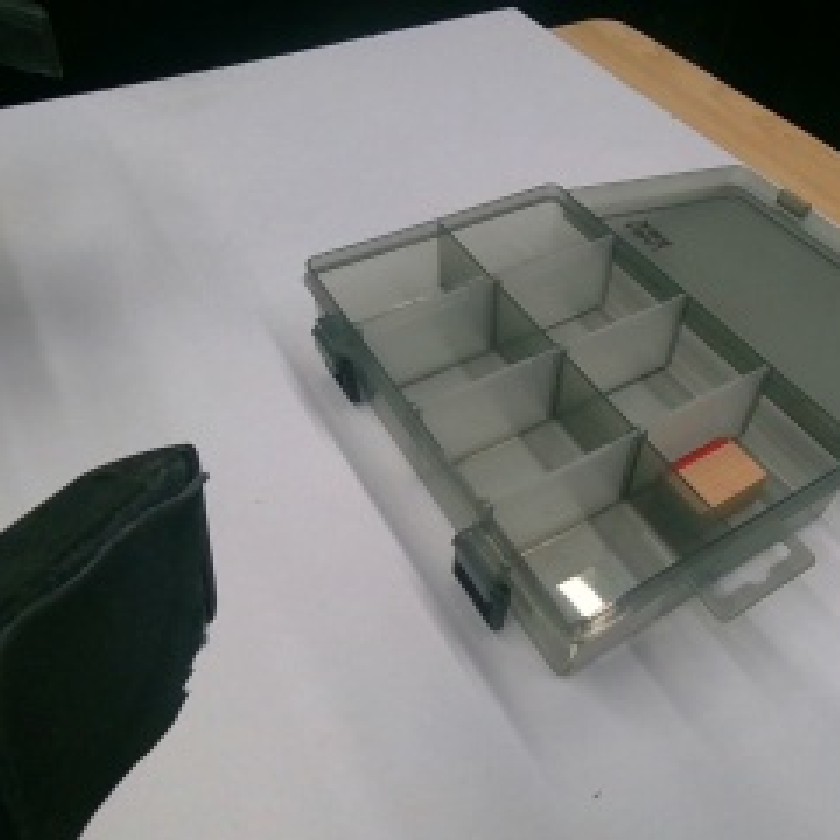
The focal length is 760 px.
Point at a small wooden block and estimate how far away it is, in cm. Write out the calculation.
Location: (722, 474)
Opposite edges: (698, 452), (748, 501)
Size in the image = √((748 − 698)² + (501 − 452)²) = 70 px
Real size ≈ 2.6 cm
Depth = focal length × real size ÷ size in the image = 760 × 2.6 ÷ 70 = 28.2 cm
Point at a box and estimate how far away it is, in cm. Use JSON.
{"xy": [645, 274], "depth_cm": 33.7}
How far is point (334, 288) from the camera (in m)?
0.332
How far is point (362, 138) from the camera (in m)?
0.467
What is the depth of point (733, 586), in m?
0.239
